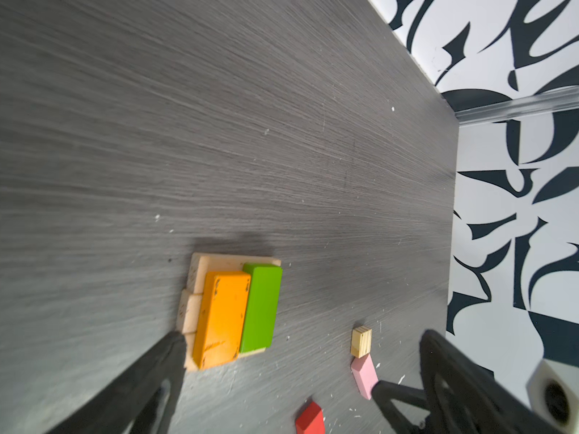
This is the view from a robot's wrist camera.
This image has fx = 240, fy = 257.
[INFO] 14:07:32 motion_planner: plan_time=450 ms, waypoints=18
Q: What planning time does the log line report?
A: 450 ms
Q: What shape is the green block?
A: The green block is a long rectangular block.
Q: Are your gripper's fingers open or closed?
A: Open, with a wide gap
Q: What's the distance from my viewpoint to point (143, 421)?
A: 8.2 centimetres
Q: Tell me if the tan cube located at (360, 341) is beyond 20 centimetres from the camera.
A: yes
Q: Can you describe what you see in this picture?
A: Several colored and plain wooden blocks lie on a dark grey wood-grain surface between two black gripper fingers, with a black-and-white patterned covering to the right.
